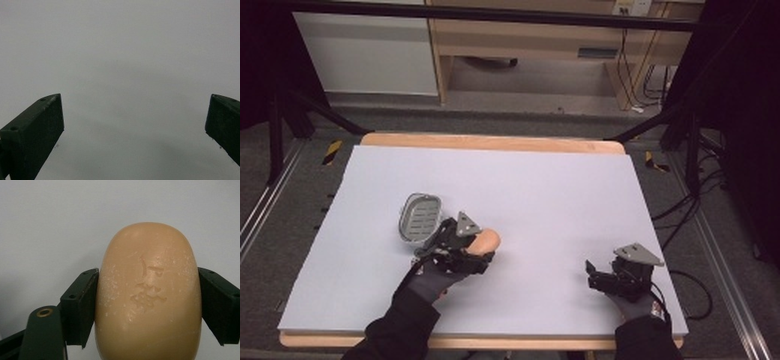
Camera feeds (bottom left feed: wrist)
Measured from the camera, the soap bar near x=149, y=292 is 7.3 centimetres away.
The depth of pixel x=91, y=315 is 8.1 centimetres.
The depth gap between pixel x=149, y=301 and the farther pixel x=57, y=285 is 10.6 centimetres.
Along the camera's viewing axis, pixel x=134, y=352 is 6.8 centimetres out.
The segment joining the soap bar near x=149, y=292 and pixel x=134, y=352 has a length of 2.6 centimetres.
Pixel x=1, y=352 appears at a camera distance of 6.3 centimetres.
